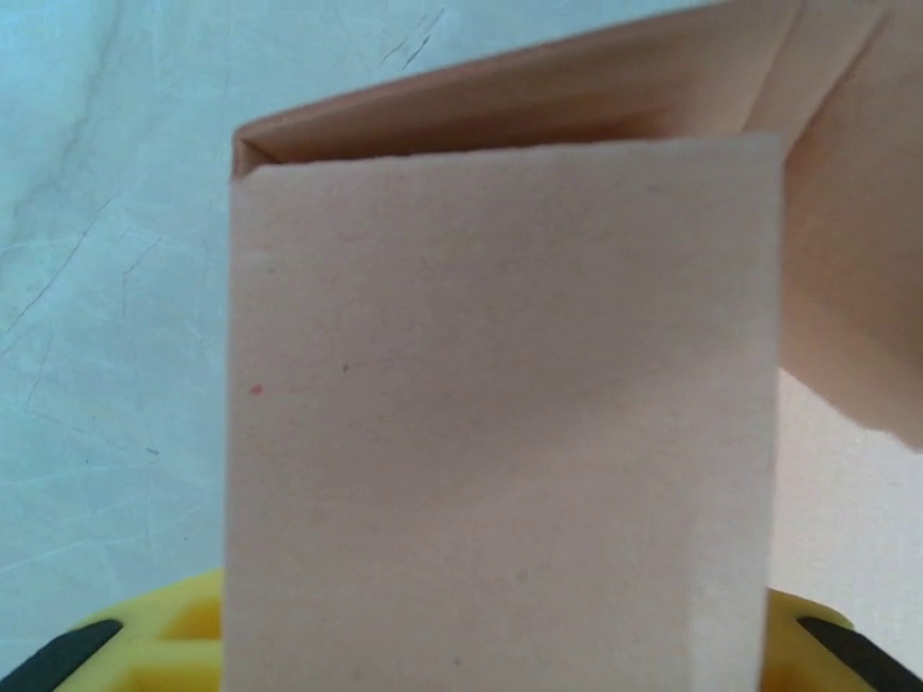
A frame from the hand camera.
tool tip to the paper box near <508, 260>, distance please 2.7 inches.
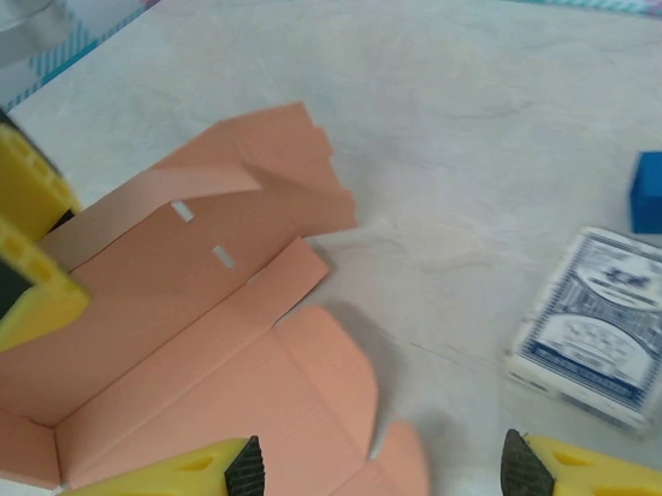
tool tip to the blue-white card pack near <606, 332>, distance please 6.4 inches.
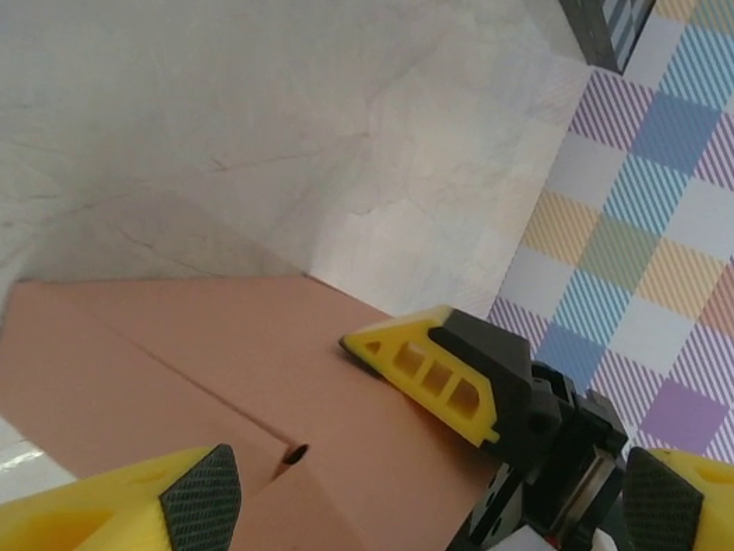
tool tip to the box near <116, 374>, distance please 4.1 inches.
